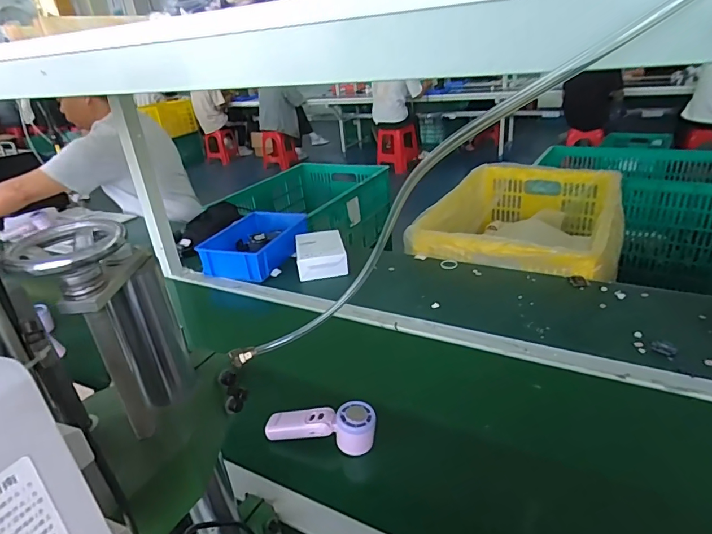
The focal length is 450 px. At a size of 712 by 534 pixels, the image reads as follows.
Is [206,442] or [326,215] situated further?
[326,215]

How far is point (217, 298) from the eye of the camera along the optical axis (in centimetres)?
117.1

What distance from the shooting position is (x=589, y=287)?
0.981m

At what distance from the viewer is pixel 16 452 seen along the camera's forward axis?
15.7cm

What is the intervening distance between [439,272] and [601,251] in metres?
0.368

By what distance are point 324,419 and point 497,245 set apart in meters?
0.623

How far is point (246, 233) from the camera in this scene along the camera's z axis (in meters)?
1.326

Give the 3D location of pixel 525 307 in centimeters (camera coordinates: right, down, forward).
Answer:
(35.5, 8.5, 93.3)

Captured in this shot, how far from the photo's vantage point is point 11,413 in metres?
0.156

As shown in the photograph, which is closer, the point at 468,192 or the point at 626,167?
the point at 468,192

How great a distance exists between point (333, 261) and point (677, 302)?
0.742m

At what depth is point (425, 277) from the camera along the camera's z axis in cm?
107.3

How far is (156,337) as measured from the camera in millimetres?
350

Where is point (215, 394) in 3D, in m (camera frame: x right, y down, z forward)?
(-0.124, 0.112, 0.395)

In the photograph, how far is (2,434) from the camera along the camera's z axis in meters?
0.153

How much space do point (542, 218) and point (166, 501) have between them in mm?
1494

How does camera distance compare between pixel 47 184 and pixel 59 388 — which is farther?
pixel 47 184

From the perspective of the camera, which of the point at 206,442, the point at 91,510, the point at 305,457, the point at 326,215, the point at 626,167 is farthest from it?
the point at 626,167

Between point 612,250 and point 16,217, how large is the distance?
1.911 meters

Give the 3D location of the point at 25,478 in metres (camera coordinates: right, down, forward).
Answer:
(-0.117, 0.075, 0.159)

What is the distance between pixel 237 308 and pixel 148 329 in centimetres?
81.4

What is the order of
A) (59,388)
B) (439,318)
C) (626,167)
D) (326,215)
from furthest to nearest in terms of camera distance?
1. (626,167)
2. (326,215)
3. (439,318)
4. (59,388)

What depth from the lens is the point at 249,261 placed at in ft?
3.621
